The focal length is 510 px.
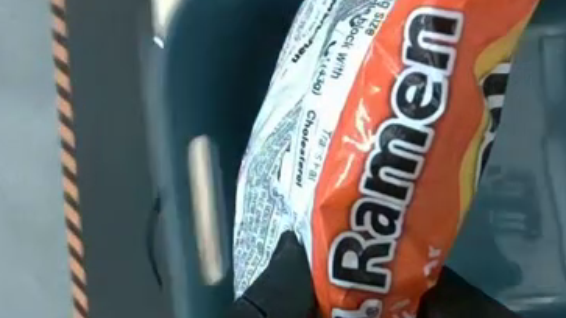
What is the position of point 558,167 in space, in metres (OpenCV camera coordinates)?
(0.106, 0.003, 0.188)

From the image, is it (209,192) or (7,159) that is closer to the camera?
(209,192)

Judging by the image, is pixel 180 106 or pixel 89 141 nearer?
pixel 180 106

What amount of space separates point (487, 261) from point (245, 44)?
0.125 metres

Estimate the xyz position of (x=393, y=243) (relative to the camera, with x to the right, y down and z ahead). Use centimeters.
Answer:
(1.5, 1.2, 6.8)

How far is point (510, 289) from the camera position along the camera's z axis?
0.193 meters

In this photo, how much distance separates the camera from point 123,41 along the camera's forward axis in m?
1.167

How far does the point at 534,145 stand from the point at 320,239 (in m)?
0.153

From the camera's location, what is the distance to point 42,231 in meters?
1.254

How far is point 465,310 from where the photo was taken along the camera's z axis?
0.225 feet

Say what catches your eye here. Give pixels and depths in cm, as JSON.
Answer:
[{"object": "orange ramen packet", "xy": [401, 151], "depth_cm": 6.6}]

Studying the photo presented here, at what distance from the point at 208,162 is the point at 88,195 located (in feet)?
3.677

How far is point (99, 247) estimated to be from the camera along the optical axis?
3.919 ft

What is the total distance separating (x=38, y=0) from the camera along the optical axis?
125.2 cm

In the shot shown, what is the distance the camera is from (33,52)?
1.256 meters

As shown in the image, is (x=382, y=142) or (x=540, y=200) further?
(x=540, y=200)

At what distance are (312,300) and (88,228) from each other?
1225 millimetres

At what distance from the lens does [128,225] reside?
46.08 inches
